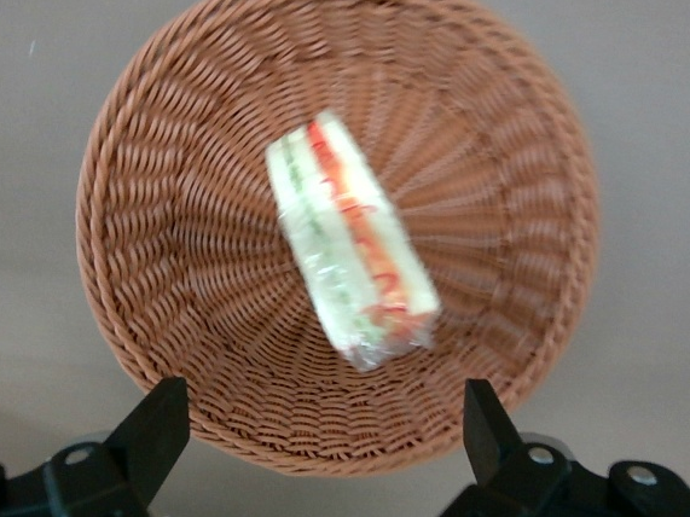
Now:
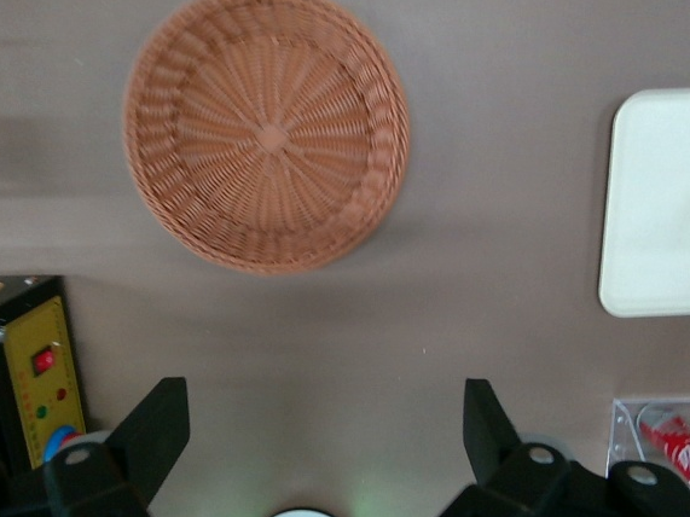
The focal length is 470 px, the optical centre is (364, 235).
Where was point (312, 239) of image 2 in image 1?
[377, 414]
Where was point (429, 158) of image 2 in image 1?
[586, 303]
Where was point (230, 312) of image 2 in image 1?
[209, 493]
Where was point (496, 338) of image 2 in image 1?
out of view
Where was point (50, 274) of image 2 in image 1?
out of view
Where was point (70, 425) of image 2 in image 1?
out of view
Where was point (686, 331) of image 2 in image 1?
out of view
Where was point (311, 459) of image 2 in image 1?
out of view
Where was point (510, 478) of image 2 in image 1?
on the gripper
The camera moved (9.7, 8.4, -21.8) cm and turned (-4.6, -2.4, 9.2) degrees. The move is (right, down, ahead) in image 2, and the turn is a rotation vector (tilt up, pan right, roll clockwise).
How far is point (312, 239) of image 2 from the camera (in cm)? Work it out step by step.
In image 1: (377, 414)
Lens distortion: small
Corrected for the turn = (377, 414) rotated by (4.6, 2.4, -9.2) degrees = (421, 367)
Shift in y = 367 − 239 = 128 px
Pixels from centre = 367 − 235 = 132 px
Depth = (focal length × move down − pixels from centre × move ahead) ÷ shift = (470 × 8.4 − 132 × (-21.8)) ÷ 128 = (3948 − (-2877.6)) ÷ 128 = 6825.6 ÷ 128 = 53.3 cm
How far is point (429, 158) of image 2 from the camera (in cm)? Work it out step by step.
In image 1: (586, 303)
Lens distortion: small
Corrected for the turn = (586, 303) rotated by (4.6, 2.4, -9.2) degrees = (614, 228)
Shift in x = 614 − 429 = 185 px
Pixels from centre = 614 − 364 = 250 px
Depth = (focal length × move right − pixels from centre × move ahead) ÷ shift = (470 × 9.7 − 250 × (-21.8)) ÷ 185 = (4559 − (-5450)) ÷ 185 = 10009 ÷ 185 = 54.1 cm
